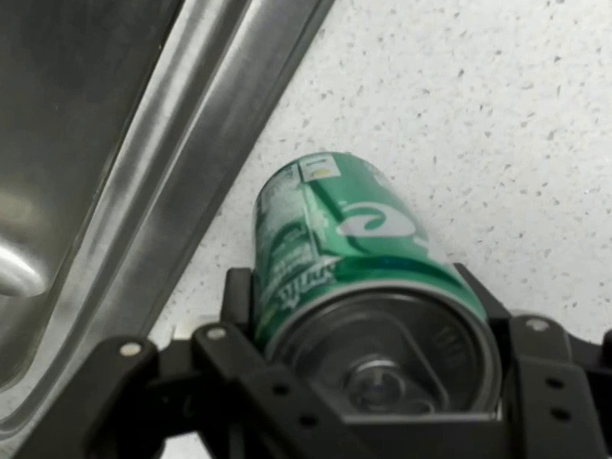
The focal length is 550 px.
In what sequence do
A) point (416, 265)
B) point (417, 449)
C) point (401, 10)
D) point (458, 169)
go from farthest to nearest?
point (458, 169)
point (401, 10)
point (416, 265)
point (417, 449)

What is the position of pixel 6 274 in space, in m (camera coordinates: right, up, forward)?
(-0.216, -0.033, 0.371)

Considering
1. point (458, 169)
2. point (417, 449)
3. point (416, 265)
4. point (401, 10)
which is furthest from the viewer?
point (458, 169)

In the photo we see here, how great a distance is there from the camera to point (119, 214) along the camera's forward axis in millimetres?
227

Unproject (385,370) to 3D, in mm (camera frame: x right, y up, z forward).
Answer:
(19, -34, 133)

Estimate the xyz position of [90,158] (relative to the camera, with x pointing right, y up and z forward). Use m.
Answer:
(-0.145, 0.048, 0.355)

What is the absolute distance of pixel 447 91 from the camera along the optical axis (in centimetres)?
23.7

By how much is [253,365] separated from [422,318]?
44 millimetres

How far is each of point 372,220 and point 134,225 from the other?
0.121m

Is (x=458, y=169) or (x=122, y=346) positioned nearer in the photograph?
(x=122, y=346)

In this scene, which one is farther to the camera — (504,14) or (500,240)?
(500,240)

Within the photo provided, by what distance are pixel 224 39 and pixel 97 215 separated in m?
0.094

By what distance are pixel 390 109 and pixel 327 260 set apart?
4.80 inches

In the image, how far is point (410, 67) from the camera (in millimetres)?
232

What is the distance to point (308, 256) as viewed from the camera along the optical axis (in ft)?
0.460

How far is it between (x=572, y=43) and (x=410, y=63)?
63 millimetres

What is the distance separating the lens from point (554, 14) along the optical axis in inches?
9.01

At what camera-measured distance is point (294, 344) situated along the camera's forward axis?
129 millimetres

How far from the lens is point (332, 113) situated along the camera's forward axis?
0.773 feet

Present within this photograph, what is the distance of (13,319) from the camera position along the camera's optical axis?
1.120 feet

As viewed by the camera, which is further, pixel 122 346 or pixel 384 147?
pixel 384 147

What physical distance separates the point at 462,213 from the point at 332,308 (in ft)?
0.488

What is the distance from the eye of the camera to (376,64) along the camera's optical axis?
23.1 cm
